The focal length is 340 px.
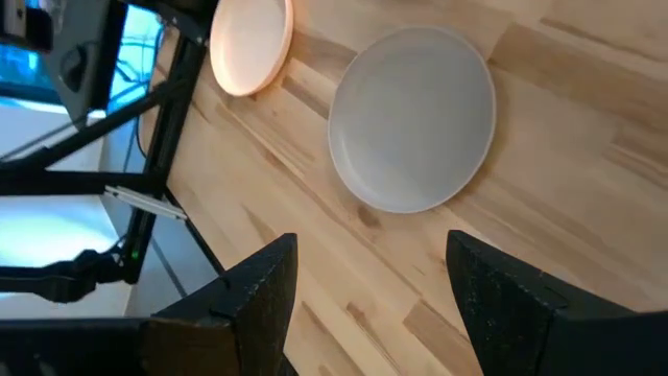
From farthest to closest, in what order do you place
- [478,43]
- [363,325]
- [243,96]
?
[243,96], [363,325], [478,43]

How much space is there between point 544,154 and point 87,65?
3.313ft

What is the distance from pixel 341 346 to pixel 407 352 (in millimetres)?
93

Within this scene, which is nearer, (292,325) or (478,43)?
(478,43)

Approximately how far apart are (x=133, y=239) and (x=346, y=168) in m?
0.629

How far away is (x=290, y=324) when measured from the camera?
47.8 centimetres

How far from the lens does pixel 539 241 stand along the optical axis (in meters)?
0.286

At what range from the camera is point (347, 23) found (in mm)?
409

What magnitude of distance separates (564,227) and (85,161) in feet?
12.044

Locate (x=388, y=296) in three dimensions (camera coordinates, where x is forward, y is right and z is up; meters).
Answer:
(0.379, 0.054, -0.120)

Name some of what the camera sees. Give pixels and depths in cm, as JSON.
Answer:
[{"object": "grey plate", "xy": [411, 115], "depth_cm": 35.7}]

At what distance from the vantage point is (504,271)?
76 millimetres

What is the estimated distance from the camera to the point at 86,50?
822mm

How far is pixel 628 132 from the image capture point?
24.9 centimetres

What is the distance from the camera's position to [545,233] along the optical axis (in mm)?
284

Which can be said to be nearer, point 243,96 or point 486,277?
point 486,277

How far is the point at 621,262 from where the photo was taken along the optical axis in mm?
252

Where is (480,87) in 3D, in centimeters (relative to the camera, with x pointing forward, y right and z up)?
(30.7, 12.8, 9.3)
